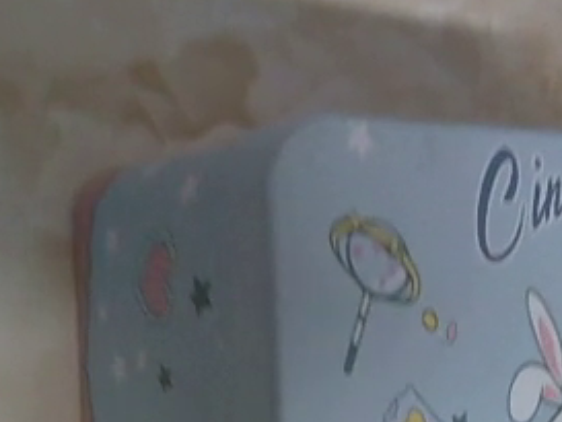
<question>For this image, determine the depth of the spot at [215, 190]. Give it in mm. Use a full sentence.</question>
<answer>The range from the camera to the spot at [215, 190] is 135 mm.</answer>
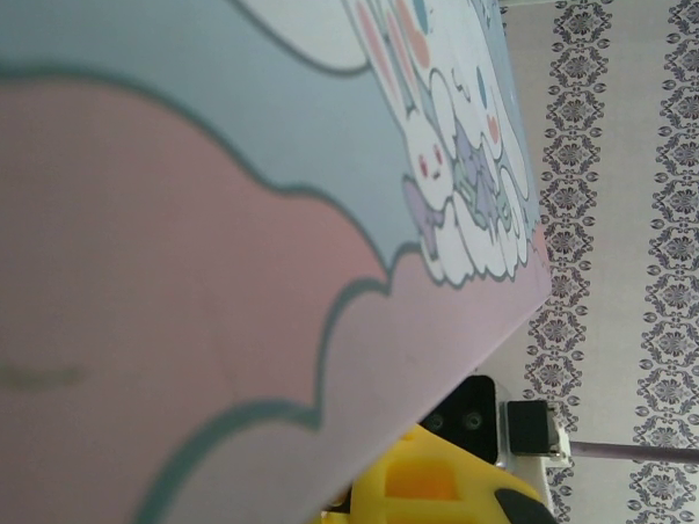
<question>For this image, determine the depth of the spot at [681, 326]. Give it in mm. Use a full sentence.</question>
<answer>The range from the camera to the spot at [681, 326] is 574 mm.</answer>
